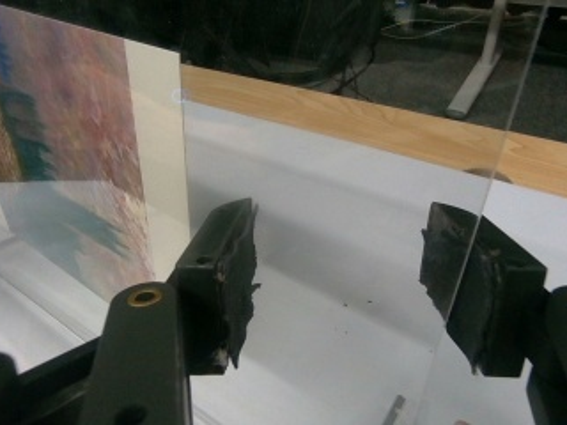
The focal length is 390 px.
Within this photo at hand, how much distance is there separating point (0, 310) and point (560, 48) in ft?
6.337

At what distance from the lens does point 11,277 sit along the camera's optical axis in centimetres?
31.2

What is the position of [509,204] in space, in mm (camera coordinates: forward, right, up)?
(283, 172, 6)

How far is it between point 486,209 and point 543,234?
0.134 feet

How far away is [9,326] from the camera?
0.283 m

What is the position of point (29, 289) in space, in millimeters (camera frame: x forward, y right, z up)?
(302, -193, -59)

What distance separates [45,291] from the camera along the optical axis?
11.76 inches

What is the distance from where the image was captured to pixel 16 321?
28.5cm

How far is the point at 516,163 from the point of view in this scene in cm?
33.3

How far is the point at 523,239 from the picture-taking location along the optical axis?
26.1cm

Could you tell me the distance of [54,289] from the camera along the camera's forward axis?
0.977 feet

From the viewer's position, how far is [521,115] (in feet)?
4.227

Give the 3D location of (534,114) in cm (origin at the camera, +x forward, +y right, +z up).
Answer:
(128.7, 87.1, 34.2)

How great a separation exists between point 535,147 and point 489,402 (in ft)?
0.817

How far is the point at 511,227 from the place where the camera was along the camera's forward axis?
0.269 m
